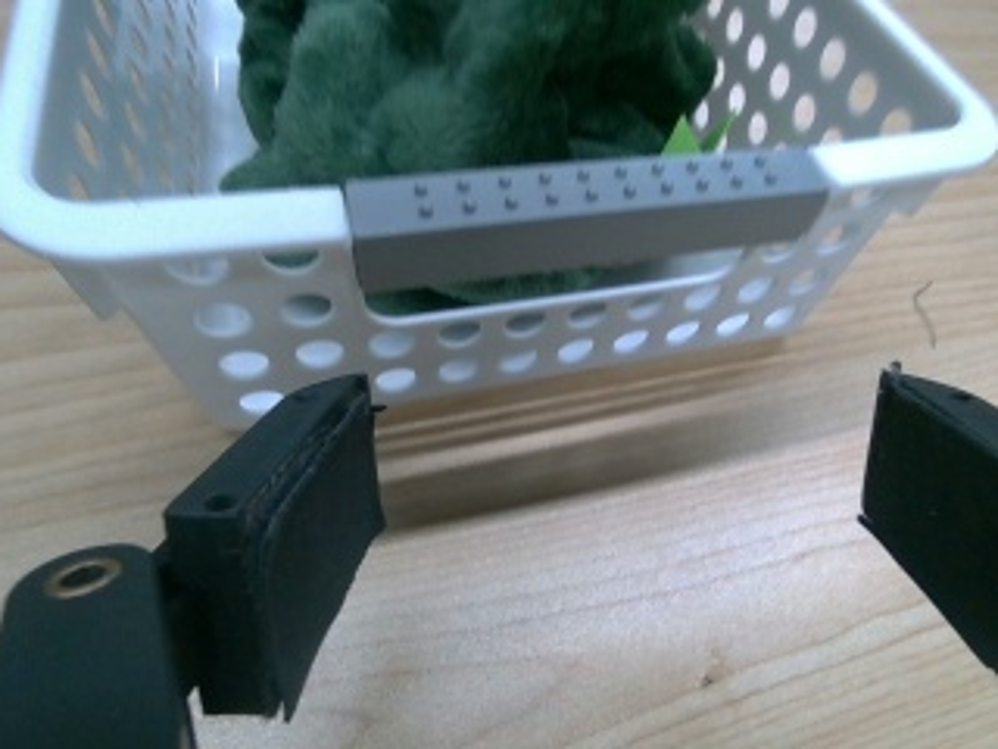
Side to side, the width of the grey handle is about 1.6 cm.
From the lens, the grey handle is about 10.4 cm away.
